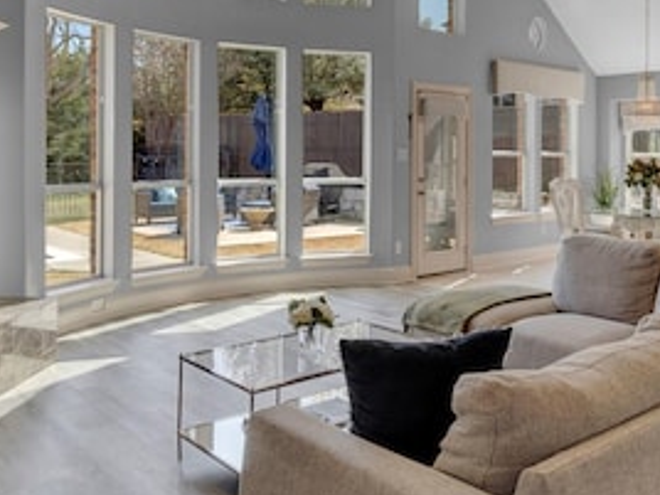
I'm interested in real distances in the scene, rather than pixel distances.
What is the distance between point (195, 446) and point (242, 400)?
711mm

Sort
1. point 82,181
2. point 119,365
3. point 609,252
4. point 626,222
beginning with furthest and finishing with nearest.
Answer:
point 626,222, point 82,181, point 119,365, point 609,252

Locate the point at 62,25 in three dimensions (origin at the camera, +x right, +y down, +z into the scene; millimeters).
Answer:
(-1943, -1635, 5555)

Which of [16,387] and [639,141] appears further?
[639,141]

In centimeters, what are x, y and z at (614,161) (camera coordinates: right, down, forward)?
(397, -121, 1030)

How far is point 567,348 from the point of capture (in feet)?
11.5

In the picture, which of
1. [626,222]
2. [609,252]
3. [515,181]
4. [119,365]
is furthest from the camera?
[515,181]

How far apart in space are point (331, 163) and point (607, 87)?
16.2 feet

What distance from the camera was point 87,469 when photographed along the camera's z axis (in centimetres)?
328

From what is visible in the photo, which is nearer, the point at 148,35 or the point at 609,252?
the point at 609,252

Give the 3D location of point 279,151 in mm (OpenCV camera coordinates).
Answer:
(-456, -912, 7065)

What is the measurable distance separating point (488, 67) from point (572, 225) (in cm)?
201

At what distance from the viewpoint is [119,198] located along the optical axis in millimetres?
6021

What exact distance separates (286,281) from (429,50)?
2.83 m

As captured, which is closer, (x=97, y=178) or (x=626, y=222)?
(x=97, y=178)

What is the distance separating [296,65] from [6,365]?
12.5ft

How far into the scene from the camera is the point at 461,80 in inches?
318

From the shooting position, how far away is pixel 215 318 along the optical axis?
594 centimetres

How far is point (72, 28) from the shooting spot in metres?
5.64

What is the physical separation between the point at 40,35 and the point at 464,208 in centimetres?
467

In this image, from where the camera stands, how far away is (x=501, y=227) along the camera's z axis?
8.75 meters

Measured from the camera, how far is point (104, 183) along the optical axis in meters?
5.96

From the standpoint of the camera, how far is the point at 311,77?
7182 mm
